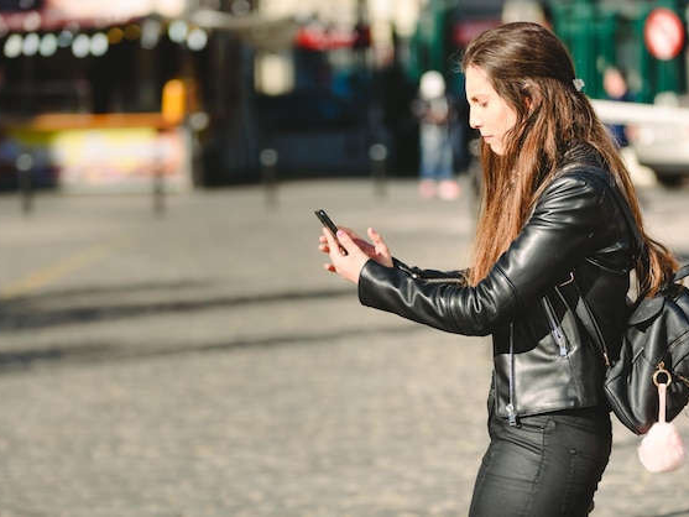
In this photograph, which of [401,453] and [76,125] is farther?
[76,125]

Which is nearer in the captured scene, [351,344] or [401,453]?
[401,453]

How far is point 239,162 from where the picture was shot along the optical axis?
1568 inches

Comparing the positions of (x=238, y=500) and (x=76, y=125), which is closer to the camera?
(x=238, y=500)

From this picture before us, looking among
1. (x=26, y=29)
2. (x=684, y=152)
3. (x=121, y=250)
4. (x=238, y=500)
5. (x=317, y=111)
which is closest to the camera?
(x=238, y=500)

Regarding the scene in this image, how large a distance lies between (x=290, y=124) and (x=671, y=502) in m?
37.5

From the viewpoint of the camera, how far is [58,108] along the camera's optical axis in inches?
1306

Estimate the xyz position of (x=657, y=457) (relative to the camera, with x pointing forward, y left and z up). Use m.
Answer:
(3.41, -0.65, -0.41)

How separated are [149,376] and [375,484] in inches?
127

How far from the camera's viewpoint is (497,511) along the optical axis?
3460 mm

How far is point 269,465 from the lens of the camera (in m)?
7.13

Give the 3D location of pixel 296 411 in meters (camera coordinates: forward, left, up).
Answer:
(8.44, 0.25, -0.79)

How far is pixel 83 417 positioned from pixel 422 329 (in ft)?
12.4

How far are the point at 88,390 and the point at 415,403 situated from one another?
1.93 m

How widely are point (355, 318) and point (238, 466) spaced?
16.7 ft

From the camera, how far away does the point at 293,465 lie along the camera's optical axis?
711 centimetres

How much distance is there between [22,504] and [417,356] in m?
4.21

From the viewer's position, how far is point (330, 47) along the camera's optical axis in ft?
147

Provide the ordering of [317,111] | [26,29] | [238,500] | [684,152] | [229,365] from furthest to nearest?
[317,111]
[26,29]
[684,152]
[229,365]
[238,500]

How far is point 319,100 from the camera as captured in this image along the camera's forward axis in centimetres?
4300

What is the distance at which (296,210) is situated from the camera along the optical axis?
24940mm

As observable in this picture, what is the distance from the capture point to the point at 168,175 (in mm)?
32541

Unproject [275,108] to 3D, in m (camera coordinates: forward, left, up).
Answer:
(43.60, 1.85, 4.02)
